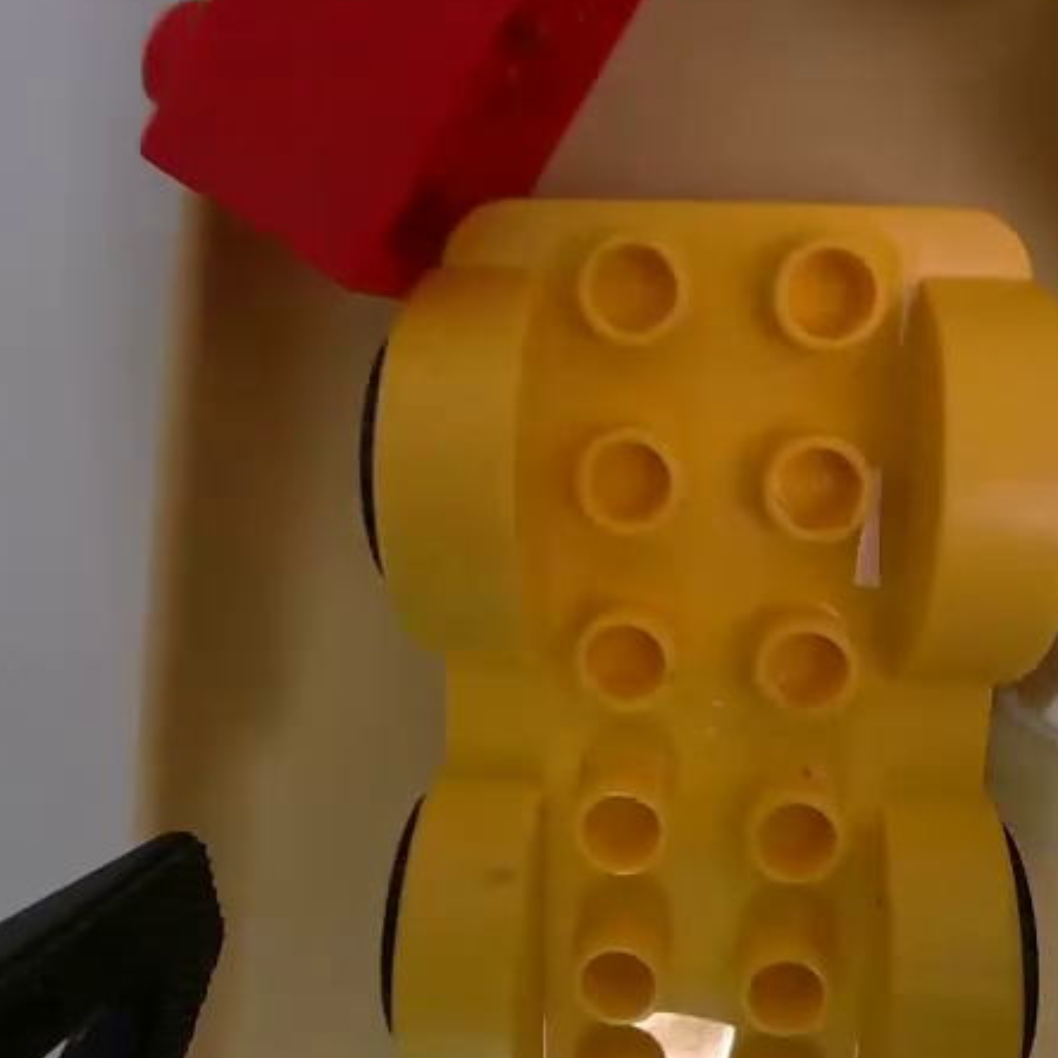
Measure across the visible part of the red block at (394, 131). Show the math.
True size ≈ 4.0 cm
Edge pixels: (144, 131), (565, 131)
Size in pixels = 565 − 144 = 421 px
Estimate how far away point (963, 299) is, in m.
0.076
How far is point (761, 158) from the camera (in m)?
0.097
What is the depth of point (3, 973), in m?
0.065
